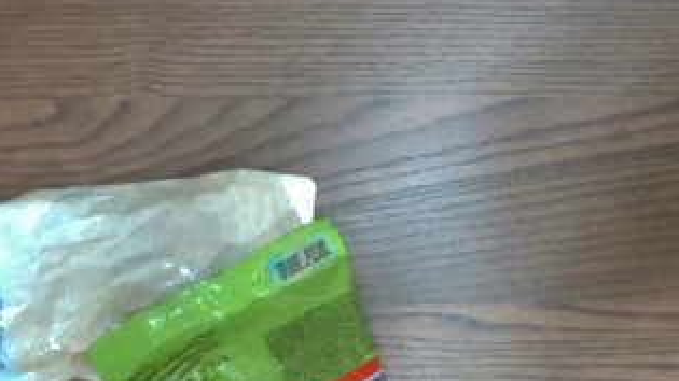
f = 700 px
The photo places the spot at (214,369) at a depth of 37 cm.
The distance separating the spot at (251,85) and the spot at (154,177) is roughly 8 cm.
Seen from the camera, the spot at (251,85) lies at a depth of 41 cm.
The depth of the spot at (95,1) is 41 cm.
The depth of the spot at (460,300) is 40 cm.
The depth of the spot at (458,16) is 41 cm.
